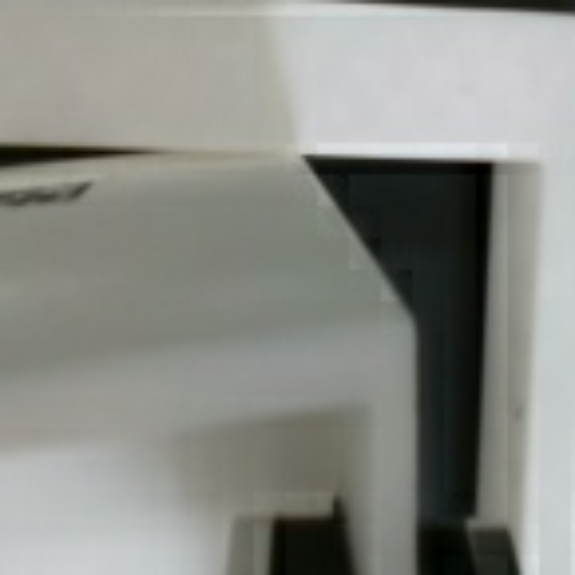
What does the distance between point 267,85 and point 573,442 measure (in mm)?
94

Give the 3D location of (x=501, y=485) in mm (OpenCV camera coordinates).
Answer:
(61, 32, 176)

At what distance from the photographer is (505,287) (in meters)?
0.173

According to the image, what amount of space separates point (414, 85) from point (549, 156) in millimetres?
36

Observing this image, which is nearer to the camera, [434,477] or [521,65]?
[521,65]

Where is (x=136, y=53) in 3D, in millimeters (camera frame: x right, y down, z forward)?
(-33, -29, 139)

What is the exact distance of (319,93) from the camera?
0.144 metres

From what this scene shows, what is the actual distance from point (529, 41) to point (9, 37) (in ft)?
0.389

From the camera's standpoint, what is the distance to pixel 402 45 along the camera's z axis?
0.145m

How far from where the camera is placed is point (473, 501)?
7.62 inches

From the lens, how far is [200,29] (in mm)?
140

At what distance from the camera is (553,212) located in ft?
0.502

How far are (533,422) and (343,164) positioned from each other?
0.210 feet

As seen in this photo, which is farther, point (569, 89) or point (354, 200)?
point (354, 200)

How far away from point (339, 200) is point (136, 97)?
2.43 inches

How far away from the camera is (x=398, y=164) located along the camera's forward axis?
179 mm

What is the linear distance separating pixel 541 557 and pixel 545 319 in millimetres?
36

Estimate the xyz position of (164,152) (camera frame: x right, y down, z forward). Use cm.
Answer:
(-2.8, -1.7, 14.3)

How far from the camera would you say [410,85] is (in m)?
0.146

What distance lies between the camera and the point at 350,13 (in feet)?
0.468

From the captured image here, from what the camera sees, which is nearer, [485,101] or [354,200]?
[485,101]
